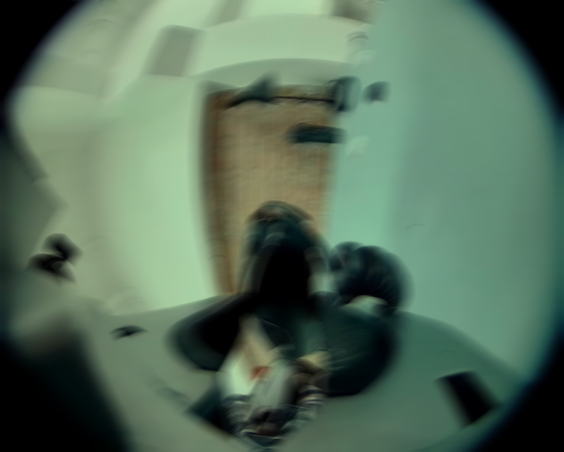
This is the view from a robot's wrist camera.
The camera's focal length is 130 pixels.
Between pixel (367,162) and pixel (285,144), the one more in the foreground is pixel (367,162).
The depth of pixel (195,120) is 467 mm.
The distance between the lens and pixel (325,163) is 625 mm.
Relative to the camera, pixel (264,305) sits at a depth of 79 mm.
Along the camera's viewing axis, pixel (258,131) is 590 mm out.
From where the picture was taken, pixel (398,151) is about 189 mm away.
